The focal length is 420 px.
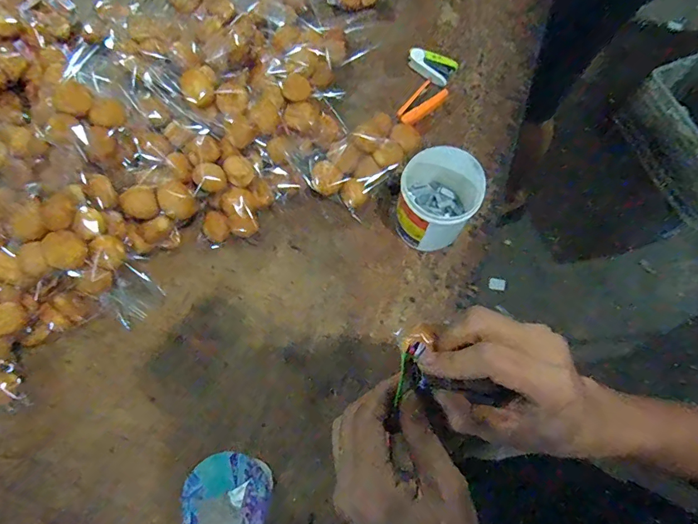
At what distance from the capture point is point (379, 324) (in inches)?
25.23

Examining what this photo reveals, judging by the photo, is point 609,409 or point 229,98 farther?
point 229,98

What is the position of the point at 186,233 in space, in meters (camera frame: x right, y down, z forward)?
(-0.267, -0.047, 0.687)

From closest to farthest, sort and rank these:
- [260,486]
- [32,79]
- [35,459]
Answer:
[260,486] < [35,459] < [32,79]

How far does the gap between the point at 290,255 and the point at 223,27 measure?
0.419m

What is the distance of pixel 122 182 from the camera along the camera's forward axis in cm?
63.1

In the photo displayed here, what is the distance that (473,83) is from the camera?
77.3cm

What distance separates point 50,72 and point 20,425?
60.4 cm

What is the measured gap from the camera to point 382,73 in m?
0.800

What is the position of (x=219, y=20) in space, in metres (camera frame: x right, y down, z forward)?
(-0.226, -0.421, 0.740)

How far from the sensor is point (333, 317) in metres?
0.642

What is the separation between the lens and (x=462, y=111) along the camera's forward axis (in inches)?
29.93

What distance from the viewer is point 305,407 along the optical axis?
1.997ft

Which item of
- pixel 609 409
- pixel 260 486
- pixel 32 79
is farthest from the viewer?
pixel 32 79

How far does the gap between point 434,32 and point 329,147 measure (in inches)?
13.37

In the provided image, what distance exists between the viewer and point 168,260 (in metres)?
0.680

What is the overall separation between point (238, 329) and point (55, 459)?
312 mm

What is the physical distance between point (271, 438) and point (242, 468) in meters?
0.137

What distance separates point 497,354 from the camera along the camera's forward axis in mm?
263

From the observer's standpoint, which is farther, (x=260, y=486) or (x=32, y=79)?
(x=32, y=79)

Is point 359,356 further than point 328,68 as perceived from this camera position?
No

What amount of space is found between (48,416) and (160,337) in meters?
0.190

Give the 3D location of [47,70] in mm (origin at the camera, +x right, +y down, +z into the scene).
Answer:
(-544, -345, 751)
